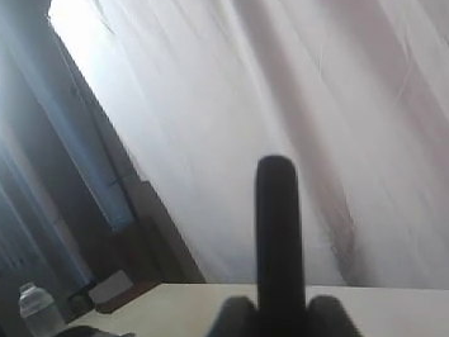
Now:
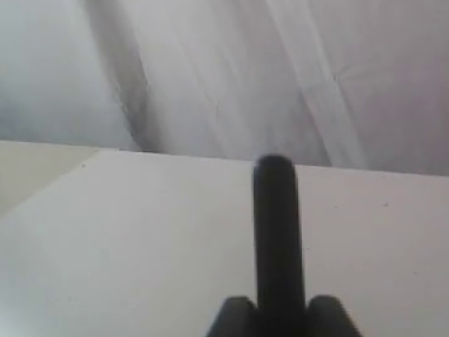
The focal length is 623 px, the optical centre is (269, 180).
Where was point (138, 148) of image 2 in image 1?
[346, 284]
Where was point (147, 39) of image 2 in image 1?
[350, 182]
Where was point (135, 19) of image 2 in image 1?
[338, 165]
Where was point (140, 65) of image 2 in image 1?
[345, 206]
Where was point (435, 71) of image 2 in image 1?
out of view
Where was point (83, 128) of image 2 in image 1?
hidden
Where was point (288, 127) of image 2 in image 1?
out of view
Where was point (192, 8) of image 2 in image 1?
[387, 148]
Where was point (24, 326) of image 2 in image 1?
out of view
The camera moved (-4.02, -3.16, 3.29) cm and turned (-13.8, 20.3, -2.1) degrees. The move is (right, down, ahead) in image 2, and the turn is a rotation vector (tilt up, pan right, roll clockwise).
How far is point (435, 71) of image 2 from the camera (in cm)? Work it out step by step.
Match in image 1: out of view, so can't triangulate
Depth ≈ 64.2 cm
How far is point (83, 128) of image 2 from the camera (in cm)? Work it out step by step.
Match in image 1: hidden, so can't triangulate
Depth ≈ 130.8 cm
